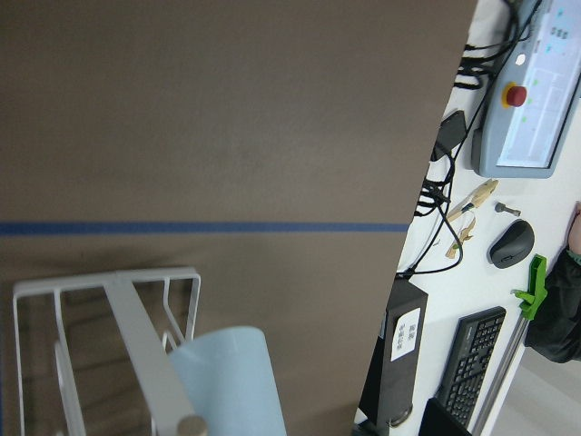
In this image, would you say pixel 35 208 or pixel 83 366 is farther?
pixel 83 366

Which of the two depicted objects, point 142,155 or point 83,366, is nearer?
point 142,155

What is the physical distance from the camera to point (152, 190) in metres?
0.316

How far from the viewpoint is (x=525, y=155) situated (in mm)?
694

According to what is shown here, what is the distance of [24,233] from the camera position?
28.1 cm

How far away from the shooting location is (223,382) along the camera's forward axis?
25.7 cm

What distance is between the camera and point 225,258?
1.218 ft

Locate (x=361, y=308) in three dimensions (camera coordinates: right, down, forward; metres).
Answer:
(0.083, 0.108, 0.495)

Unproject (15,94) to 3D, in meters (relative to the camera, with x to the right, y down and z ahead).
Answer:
(-0.166, -0.073, 0.251)

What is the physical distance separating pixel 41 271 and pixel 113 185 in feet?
0.255

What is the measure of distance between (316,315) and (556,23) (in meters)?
0.557

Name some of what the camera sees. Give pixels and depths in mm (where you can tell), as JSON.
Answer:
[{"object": "white wire rack", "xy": [55, 293]}, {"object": "pale blue IKEA cup", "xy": [227, 382], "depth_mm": 257}]

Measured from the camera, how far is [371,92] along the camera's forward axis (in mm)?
389

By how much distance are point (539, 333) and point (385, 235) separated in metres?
0.752

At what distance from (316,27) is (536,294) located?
0.868m

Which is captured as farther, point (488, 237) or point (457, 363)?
point (457, 363)

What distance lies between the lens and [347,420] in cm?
56.4

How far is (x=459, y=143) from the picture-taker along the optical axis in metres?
0.635
